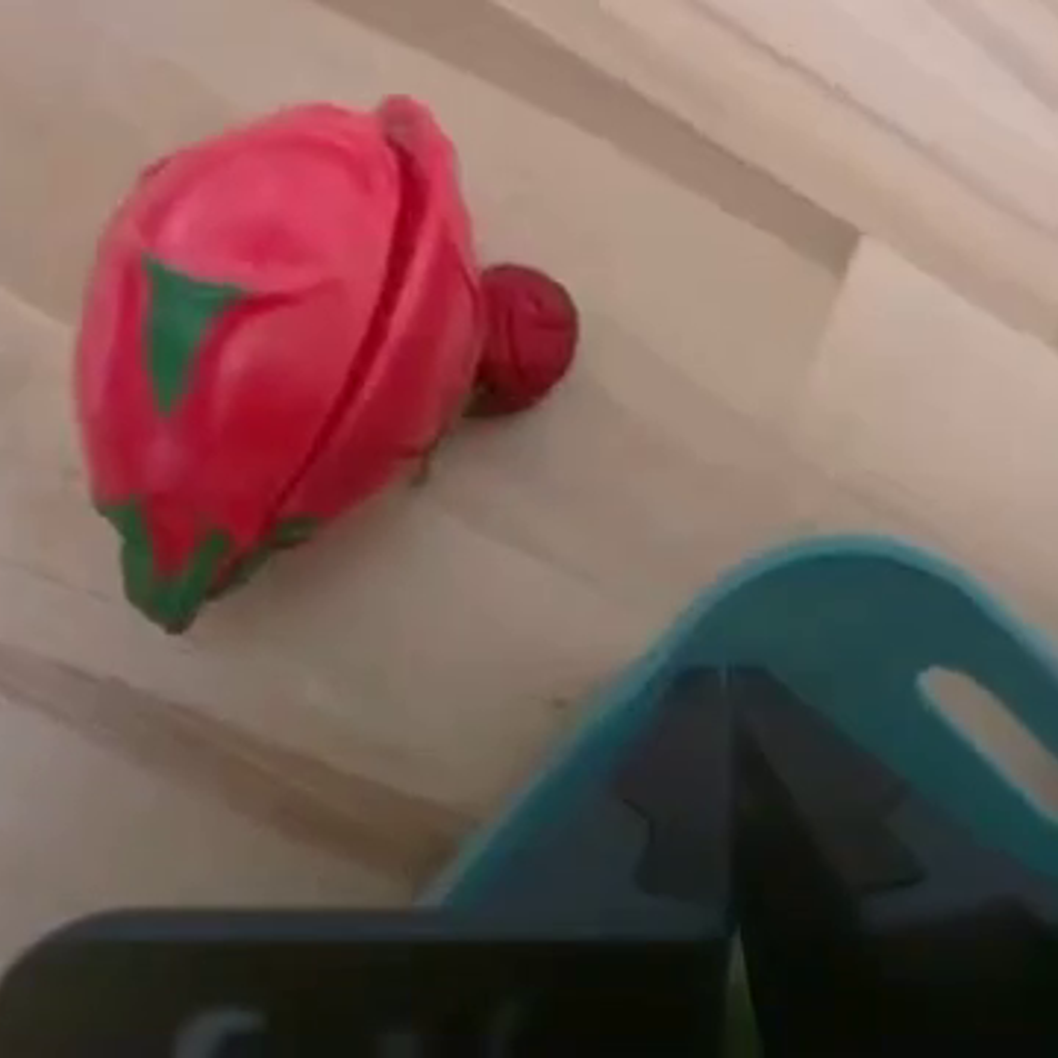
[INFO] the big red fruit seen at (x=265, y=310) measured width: 5.3cm
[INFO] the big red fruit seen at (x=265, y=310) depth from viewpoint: 11.2cm
